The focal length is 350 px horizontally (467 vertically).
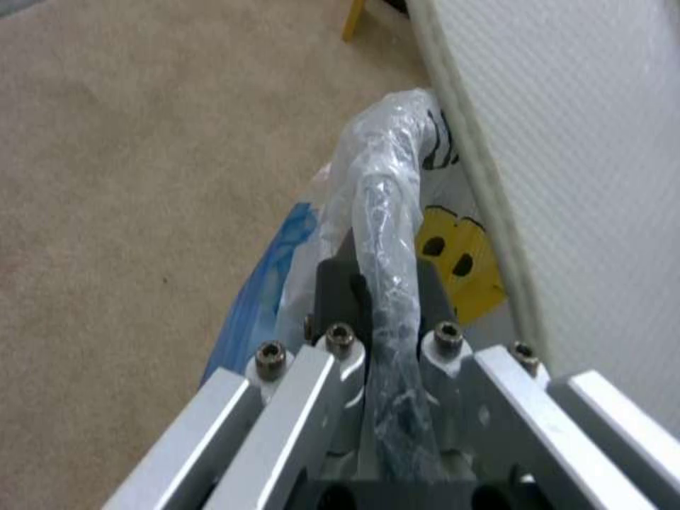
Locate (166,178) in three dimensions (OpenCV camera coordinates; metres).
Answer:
(-0.302, -0.099, 0.588)

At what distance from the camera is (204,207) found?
1.936 ft

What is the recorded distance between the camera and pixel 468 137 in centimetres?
13.2

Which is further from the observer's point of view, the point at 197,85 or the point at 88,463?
the point at 197,85

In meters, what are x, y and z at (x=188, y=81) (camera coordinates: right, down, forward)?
(-0.333, -0.286, 0.745)

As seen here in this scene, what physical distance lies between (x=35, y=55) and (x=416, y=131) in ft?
2.581

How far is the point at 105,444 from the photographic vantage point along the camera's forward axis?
37.2cm

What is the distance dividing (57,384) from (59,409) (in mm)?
24

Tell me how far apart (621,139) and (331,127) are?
787mm

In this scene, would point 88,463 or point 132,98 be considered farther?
point 132,98

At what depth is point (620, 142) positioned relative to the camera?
138 millimetres

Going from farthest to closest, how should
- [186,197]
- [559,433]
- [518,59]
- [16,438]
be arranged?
[186,197] → [16,438] → [518,59] → [559,433]

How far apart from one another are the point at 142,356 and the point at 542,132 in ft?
1.533

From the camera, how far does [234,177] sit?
0.658 m

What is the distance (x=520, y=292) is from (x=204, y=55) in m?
0.880

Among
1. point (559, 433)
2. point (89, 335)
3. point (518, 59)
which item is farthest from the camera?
point (89, 335)

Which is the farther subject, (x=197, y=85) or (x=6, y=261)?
(x=197, y=85)

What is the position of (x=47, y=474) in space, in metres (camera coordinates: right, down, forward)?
(-0.298, 0.167, 0.341)

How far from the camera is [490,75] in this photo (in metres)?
0.136

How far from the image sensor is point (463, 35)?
139mm

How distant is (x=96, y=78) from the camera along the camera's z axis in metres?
0.642

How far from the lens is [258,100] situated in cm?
81.5

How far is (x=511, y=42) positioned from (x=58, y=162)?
63.4 centimetres
